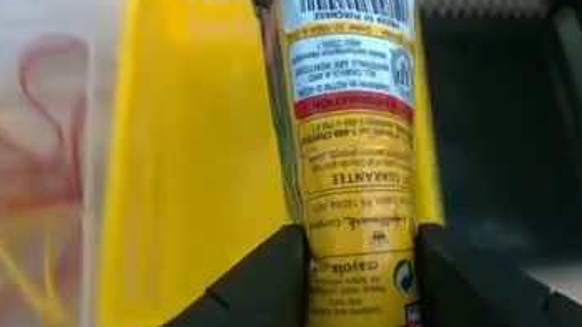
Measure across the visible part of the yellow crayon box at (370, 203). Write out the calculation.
Physical size ≈ 2.3 cm
Edge pixels: (289, 211), (415, 200)
Size in pixels = √((415 - 289)² + (211 - 200)²) = 126 px
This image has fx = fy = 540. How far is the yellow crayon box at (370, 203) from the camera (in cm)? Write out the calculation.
Depth = focal length × physical size / size in pixels = 540 × 2.3 / 126 = 9.9 cm
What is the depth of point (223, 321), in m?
0.066
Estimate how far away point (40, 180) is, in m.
0.229
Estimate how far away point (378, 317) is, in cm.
8.9
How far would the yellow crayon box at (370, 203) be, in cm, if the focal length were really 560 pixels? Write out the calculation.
Depth = focal length × physical size / size in pixels = 560 × 2.3 / 126 = 10.2 cm
